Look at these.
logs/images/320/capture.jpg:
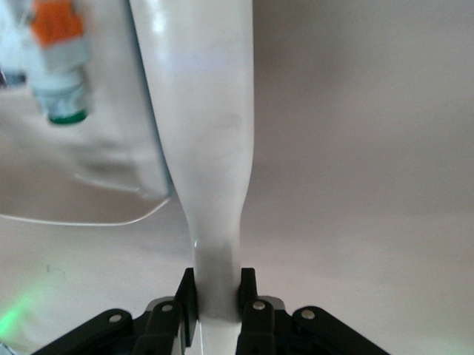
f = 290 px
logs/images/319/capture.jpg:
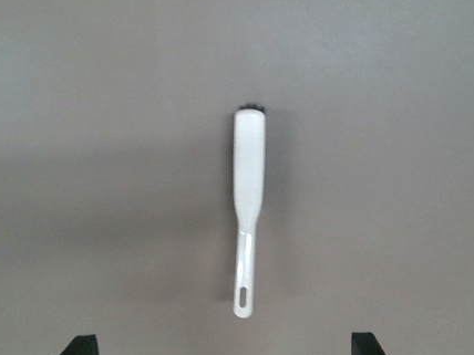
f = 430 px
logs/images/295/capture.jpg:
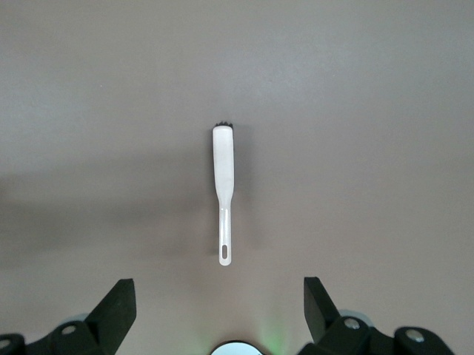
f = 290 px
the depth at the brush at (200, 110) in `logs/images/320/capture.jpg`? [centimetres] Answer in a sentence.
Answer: The brush at (200, 110) in `logs/images/320/capture.jpg` lies at roughly 12.4 cm from the camera.
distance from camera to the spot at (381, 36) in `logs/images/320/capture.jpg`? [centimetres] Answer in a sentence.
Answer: The distance between the lens and the spot at (381, 36) in `logs/images/320/capture.jpg` is 14.5 cm.
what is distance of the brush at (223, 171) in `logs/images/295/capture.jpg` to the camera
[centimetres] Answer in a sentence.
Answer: The brush at (223, 171) in `logs/images/295/capture.jpg` lies at roughly 58.1 cm from the camera.
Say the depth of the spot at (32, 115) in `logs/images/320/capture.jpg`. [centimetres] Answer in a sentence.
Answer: Seen from the camera, the spot at (32, 115) in `logs/images/320/capture.jpg` lies at a depth of 21.9 cm.
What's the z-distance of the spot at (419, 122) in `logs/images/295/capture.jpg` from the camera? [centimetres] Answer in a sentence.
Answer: Seen from the camera, the spot at (419, 122) in `logs/images/295/capture.jpg` lies at a depth of 59.3 cm.
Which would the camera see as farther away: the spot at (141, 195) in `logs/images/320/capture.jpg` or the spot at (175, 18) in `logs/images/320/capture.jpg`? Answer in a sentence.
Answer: From the camera's viewpoint, the farther of the spot at (141, 195) in `logs/images/320/capture.jpg` and the spot at (175, 18) in `logs/images/320/capture.jpg` is the spot at (141, 195) in `logs/images/320/capture.jpg`.
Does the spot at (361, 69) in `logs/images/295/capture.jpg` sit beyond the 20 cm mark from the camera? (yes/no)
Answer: yes
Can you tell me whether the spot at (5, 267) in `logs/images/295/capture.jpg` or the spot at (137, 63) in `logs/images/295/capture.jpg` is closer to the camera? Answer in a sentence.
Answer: Between the spot at (5, 267) in `logs/images/295/capture.jpg` and the spot at (137, 63) in `logs/images/295/capture.jpg`, the one that comes first in depth is the spot at (137, 63) in `logs/images/295/capture.jpg`.
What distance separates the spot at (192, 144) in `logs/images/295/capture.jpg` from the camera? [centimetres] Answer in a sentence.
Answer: The range from the camera to the spot at (192, 144) in `logs/images/295/capture.jpg` is 60.5 cm.
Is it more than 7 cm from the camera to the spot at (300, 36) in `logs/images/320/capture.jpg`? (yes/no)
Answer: yes
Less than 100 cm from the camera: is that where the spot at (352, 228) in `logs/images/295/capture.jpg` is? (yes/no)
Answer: yes
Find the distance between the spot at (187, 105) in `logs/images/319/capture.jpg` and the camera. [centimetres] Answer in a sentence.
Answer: The distance from the camera to the spot at (187, 105) in `logs/images/319/capture.jpg` is 60.3 cm.
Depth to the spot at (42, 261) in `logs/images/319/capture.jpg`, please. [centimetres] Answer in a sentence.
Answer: The spot at (42, 261) in `logs/images/319/capture.jpg` appears at a camera distance of 67.1 cm.
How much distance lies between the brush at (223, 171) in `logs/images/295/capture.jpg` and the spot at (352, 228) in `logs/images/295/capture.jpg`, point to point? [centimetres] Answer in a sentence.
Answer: In the real scene, the brush at (223, 171) in `logs/images/295/capture.jpg` and the spot at (352, 228) in `logs/images/295/capture.jpg` are separated by 32.4 cm, point to point.
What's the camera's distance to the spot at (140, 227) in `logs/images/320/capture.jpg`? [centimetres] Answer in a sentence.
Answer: The camera sees the spot at (140, 227) in `logs/images/320/capture.jpg` at a depth of 27.8 cm.
